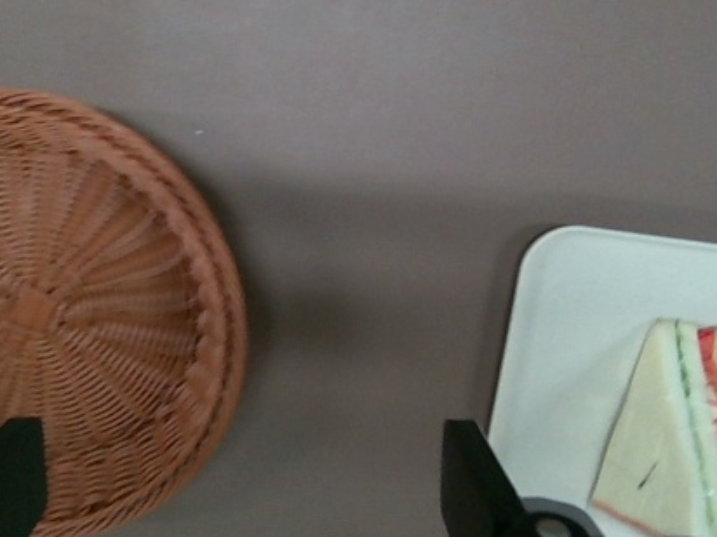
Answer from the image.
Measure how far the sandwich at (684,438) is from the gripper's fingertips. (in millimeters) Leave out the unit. 347
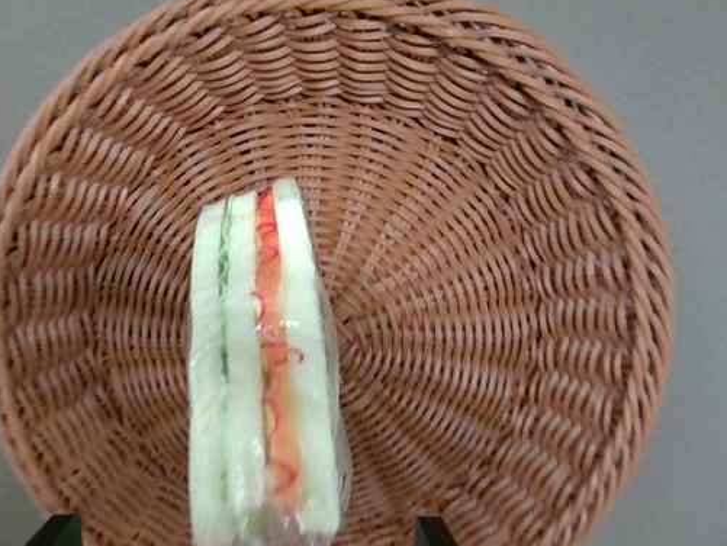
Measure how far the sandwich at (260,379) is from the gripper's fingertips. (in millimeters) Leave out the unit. 51
